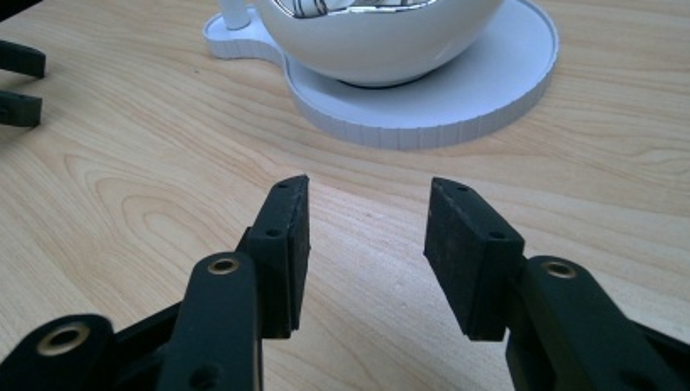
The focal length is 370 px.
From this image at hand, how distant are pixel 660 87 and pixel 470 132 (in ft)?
0.350

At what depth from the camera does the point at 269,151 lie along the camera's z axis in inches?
8.34

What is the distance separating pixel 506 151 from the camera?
0.185 metres

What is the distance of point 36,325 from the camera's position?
16.5 cm

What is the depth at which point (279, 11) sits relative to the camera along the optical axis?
0.165 meters

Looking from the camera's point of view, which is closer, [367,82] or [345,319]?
[345,319]

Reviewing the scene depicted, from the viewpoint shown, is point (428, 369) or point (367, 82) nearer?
point (428, 369)

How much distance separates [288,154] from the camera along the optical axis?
0.208 metres

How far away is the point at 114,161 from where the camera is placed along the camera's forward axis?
229 millimetres

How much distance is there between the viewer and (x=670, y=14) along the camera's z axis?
0.234 metres

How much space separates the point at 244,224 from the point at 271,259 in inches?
4.47

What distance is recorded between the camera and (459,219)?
3.31 inches

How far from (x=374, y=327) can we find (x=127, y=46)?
1.102 ft

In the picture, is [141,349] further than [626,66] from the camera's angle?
No

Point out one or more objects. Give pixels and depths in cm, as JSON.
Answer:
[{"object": "bowl", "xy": [388, 33], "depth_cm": 15.6}]

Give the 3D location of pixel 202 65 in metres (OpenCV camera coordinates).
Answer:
(-0.112, -0.102, 0.285)

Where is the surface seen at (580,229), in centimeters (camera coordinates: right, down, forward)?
(9.8, 1.4, 15.4)

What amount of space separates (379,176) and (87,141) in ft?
0.673
